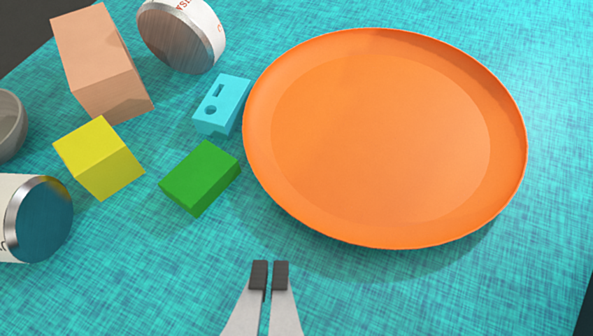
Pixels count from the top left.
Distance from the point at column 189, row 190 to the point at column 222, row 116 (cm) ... 8.0 cm
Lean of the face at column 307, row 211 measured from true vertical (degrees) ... 65°
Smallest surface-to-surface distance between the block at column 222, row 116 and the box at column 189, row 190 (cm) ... 1.7 cm
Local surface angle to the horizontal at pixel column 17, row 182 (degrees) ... 27°
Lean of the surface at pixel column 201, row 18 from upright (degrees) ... 39°
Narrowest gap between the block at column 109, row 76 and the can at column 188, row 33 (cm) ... 1.9 cm
